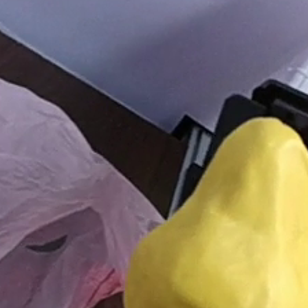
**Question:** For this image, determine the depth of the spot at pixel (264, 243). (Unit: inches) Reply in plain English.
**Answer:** Looking through the camera, the spot at pixel (264, 243) is about 5.0 in away.

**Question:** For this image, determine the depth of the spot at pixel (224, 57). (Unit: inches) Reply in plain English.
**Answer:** Looking through the camera, the spot at pixel (224, 57) is about 28.5 in away.

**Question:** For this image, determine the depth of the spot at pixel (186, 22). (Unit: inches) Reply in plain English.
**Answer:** Looking through the camera, the spot at pixel (186, 22) is about 27.8 in away.

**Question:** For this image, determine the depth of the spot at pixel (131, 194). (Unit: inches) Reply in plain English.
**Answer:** Looking through the camera, the spot at pixel (131, 194) is about 15.6 in away.

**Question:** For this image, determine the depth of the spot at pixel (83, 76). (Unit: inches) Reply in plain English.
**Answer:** Looking through the camera, the spot at pixel (83, 76) is about 31.3 in away.

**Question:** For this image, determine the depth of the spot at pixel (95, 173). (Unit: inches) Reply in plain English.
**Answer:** Looking through the camera, the spot at pixel (95, 173) is about 13.7 in away.

